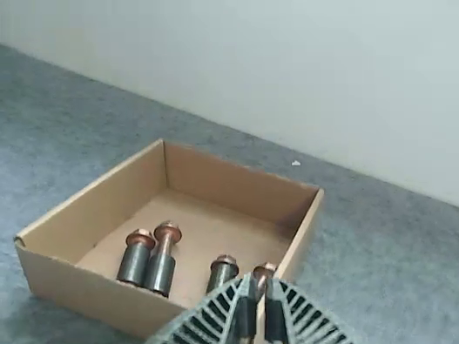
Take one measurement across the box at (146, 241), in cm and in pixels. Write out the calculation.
Actual size ~ 20.0 cm
Endpoints: (30, 287), (297, 182)
Apparent size = sqrt((297 - 30)**2 + (287 - 182)**2) = 287 px
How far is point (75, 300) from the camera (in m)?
0.241
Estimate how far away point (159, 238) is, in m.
0.298
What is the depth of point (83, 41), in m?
0.529
